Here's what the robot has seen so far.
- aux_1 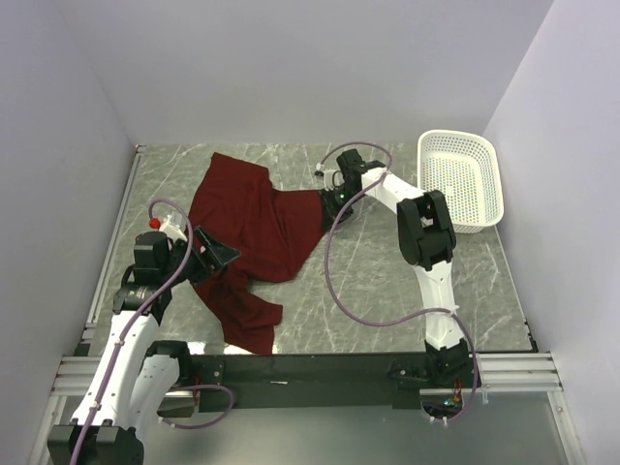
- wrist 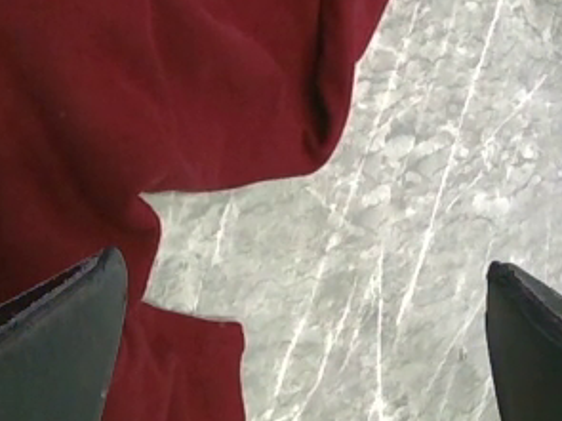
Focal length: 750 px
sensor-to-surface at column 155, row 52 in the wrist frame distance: 25 cm.
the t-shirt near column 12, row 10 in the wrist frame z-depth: 22 cm.
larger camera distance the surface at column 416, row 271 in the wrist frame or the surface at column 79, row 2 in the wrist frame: The surface at column 416, row 271 in the wrist frame.
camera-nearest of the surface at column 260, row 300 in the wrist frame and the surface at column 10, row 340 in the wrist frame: The surface at column 10, row 340 in the wrist frame.
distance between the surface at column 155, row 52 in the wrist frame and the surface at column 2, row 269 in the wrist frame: 8 cm.
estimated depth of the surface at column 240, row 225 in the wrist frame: 34 cm.
